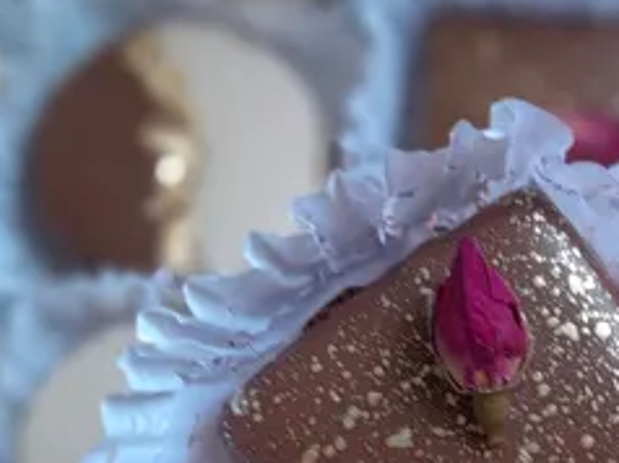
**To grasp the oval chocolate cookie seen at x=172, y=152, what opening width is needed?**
1.5 inches

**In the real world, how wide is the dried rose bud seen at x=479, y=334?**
0.3 inches

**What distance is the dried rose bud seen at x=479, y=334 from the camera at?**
8.6 inches

